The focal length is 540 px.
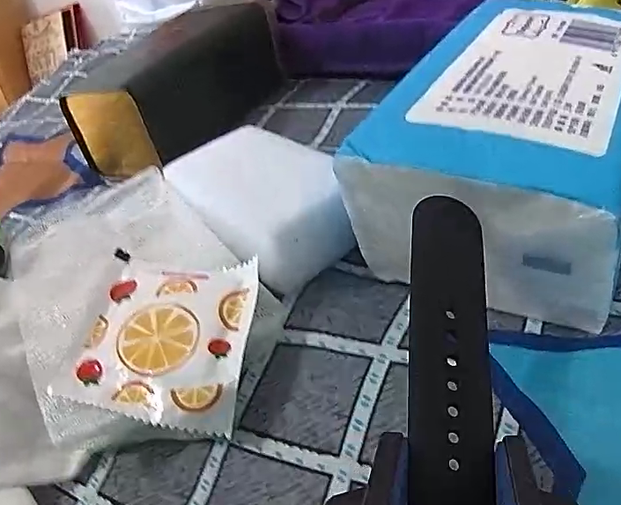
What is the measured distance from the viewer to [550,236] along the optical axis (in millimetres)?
141

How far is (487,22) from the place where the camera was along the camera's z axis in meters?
0.218

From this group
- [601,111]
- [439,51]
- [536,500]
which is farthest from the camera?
[439,51]

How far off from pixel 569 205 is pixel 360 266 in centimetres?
9.2

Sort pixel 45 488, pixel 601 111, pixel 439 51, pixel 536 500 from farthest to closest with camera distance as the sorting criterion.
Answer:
pixel 439 51
pixel 45 488
pixel 601 111
pixel 536 500

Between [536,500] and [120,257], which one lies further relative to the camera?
[120,257]

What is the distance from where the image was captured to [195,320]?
6.88 inches

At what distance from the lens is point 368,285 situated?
19.9 centimetres

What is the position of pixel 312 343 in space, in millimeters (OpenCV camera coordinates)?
(0, 30, 182)

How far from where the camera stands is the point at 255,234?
0.191m

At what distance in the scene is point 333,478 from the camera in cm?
14.7

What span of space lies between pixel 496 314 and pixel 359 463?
0.069m

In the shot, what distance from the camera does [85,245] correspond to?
20.4 centimetres

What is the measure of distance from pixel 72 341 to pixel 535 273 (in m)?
0.154

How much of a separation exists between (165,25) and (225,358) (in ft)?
0.829

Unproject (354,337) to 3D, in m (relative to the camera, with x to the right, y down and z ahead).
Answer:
(0.014, 0.028, 0.179)

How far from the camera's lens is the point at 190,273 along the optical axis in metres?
0.189

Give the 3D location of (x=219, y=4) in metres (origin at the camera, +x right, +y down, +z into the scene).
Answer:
(-0.067, -0.160, 0.327)

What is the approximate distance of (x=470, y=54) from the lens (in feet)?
0.642

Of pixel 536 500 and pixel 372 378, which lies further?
pixel 372 378

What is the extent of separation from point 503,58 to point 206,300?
5.44 inches

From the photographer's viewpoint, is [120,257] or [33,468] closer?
[33,468]

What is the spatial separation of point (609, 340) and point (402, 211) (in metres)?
0.078
